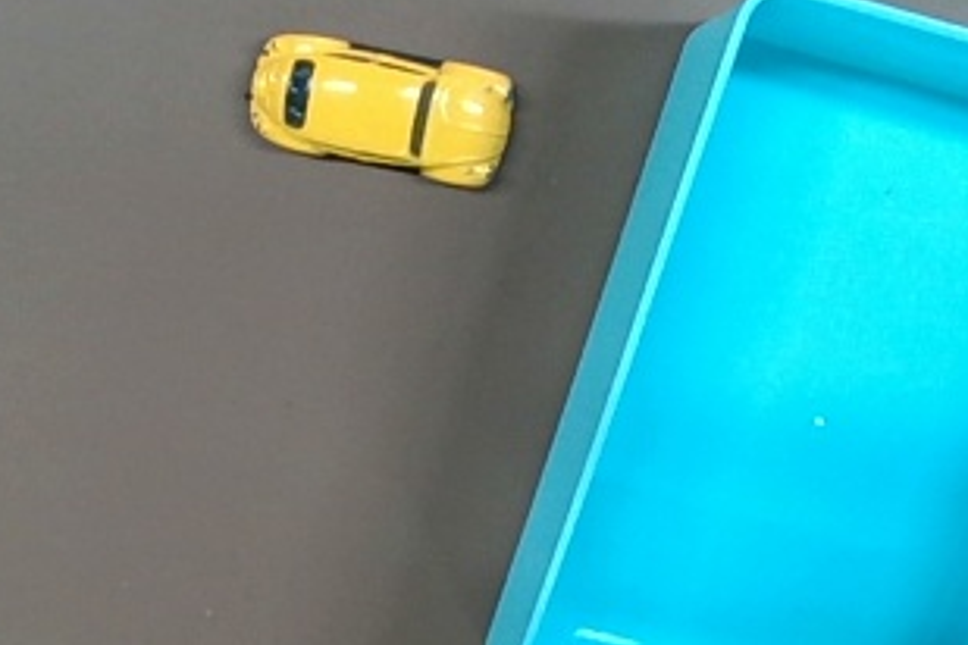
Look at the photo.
What is the distance between the camera and the yellow beetle car at [330, 98]?
48.2 centimeters
Looking at the picture, what's the actual width of the yellow beetle car at [330, 98]?
4.4 centimeters
Tell me how far it is between the yellow beetle car at [330, 98] and the turquoise bin at [944, 374].
29.9 centimeters
What's the real length of the yellow beetle car at [330, 98], longest dimension?
10.8 centimeters
